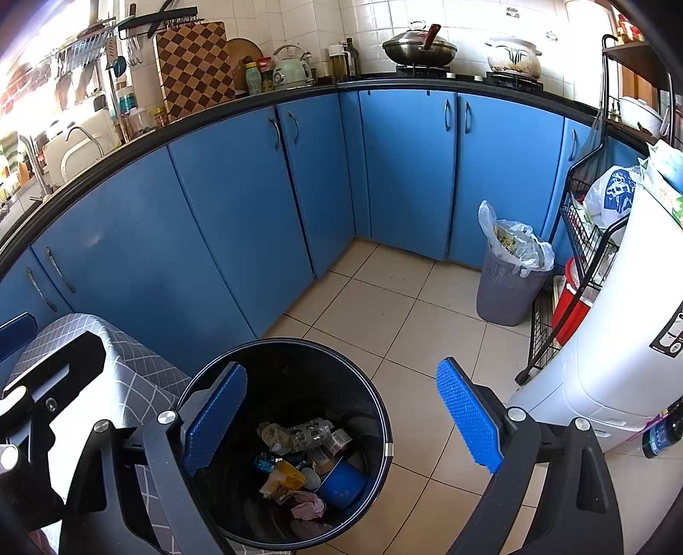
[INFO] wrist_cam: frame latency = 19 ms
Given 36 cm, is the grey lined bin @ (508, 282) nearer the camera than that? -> No.
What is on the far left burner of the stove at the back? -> A wok with a lid.
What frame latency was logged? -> The logged frame latency was 19 ms.
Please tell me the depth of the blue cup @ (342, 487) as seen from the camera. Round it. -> 29 cm.
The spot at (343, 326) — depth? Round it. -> 96 cm.
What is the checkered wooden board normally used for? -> It is normally used for cutting and chopping food.
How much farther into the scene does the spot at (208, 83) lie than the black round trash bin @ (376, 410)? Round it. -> 47 cm.
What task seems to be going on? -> The gripper seems to be putting trash into a bin or picking it out in a kitchen.
